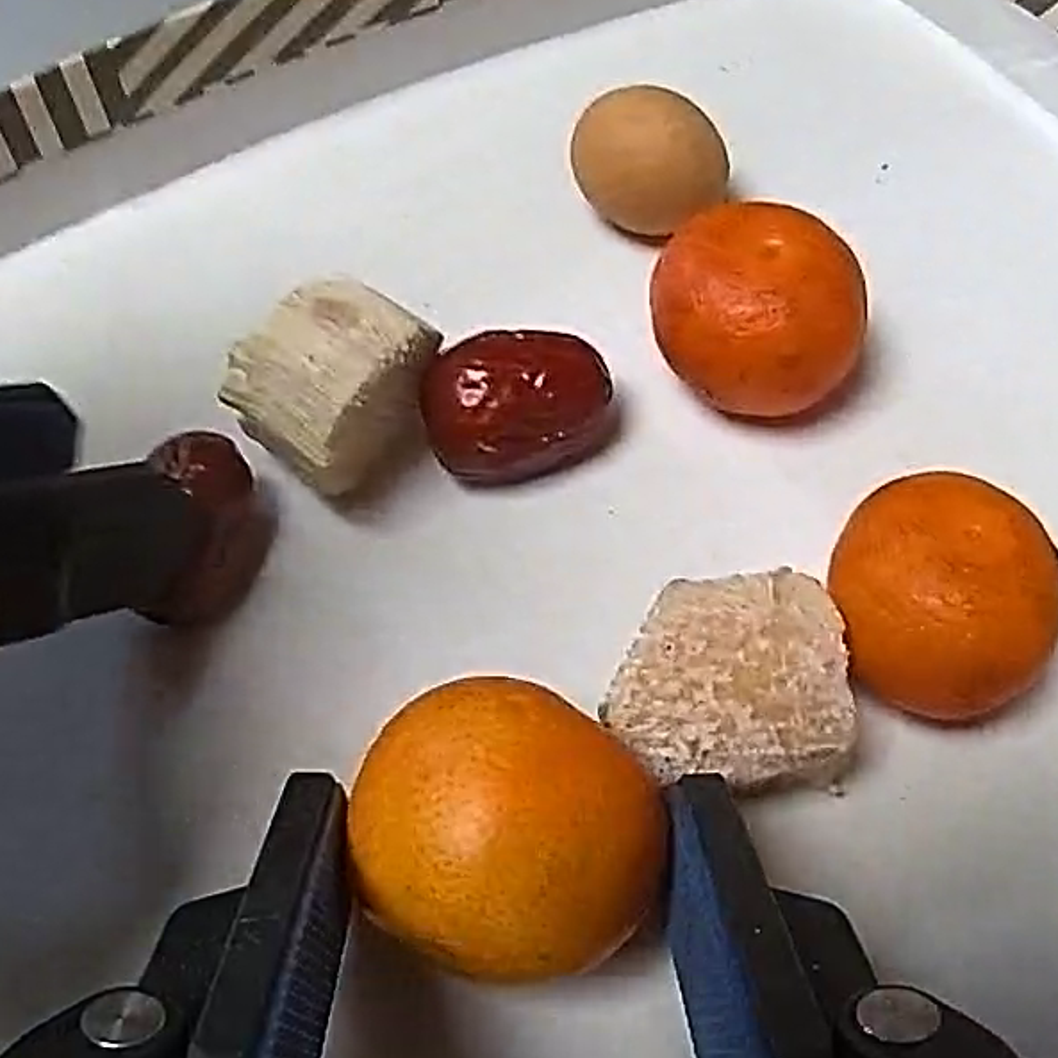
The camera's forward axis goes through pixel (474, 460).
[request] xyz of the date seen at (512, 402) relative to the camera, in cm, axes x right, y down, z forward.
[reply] (0.4, -1.8, 15.4)
